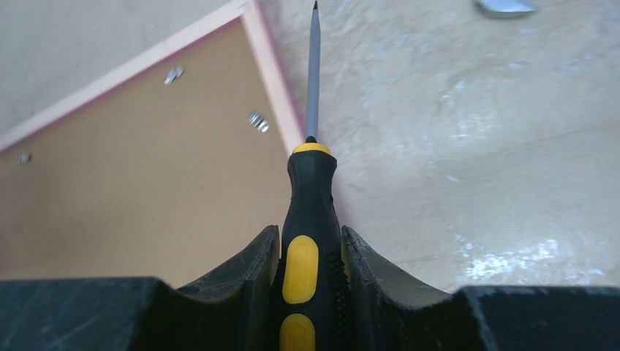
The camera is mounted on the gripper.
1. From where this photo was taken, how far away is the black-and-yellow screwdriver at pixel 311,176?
The black-and-yellow screwdriver at pixel 311,176 sits about 5.2 in away.
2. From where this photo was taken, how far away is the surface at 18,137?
The surface at 18,137 sits about 14.3 in away.
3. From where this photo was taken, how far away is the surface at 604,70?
The surface at 604,70 sits about 8.3 in away.
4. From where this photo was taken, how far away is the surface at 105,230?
The surface at 105,230 sits about 12.8 in away.
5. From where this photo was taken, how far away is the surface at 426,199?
The surface at 426,199 sits about 9.6 in away.
